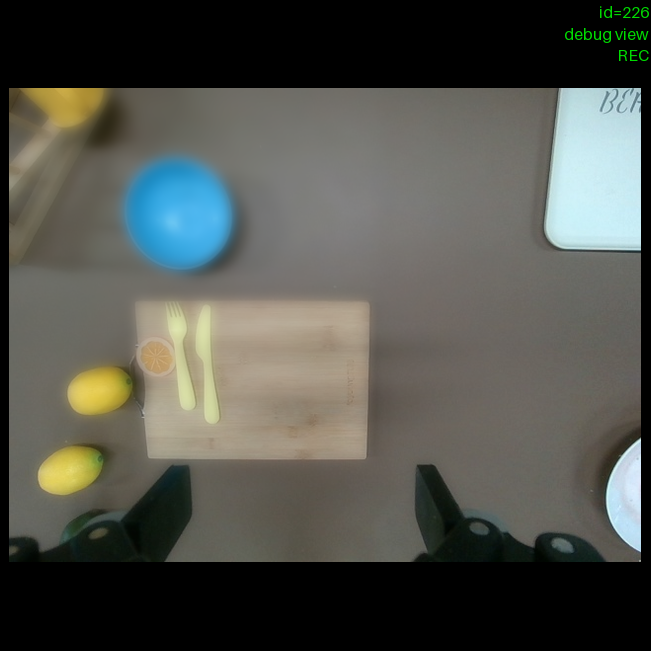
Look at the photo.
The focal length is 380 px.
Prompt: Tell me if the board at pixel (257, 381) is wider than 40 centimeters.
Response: no

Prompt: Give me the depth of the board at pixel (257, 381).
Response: 55.2 centimeters

